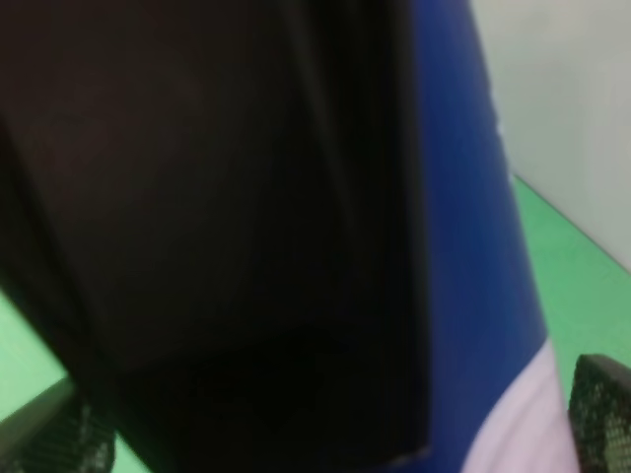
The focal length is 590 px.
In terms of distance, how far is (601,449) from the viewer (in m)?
0.107

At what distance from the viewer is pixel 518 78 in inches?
17.54

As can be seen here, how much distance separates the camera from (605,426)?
10.5 cm

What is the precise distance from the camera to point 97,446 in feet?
0.366

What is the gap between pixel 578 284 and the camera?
1.530 feet

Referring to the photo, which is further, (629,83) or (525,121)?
(525,121)

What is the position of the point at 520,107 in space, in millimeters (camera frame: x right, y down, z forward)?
(158, -101, 457)

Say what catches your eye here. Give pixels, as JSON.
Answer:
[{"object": "can", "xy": [474, 197]}]

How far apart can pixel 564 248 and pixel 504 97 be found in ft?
0.430

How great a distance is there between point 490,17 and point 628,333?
25.7 centimetres

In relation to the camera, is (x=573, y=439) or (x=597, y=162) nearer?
(x=573, y=439)

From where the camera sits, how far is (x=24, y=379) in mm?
319

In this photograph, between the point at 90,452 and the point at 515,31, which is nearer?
the point at 90,452

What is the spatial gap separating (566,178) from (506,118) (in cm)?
6.6

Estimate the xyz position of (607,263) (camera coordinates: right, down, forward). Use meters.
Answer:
(0.239, 0.019, 0.486)

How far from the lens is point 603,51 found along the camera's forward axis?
394mm

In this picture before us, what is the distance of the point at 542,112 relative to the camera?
1.466 ft

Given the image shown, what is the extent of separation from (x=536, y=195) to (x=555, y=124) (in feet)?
0.239
